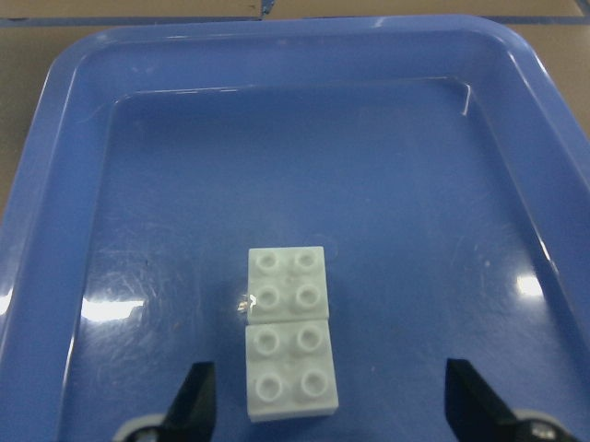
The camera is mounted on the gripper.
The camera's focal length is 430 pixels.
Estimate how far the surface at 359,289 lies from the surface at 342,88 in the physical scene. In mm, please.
133 mm.
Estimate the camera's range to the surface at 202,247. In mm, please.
205 mm.
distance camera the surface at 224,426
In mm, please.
165 mm.
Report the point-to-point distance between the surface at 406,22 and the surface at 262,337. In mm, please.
203 mm.
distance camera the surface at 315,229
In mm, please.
211 mm.
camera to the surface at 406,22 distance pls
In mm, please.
255 mm.
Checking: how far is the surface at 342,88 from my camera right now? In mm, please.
266 mm.
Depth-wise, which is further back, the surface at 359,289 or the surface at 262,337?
The surface at 359,289.
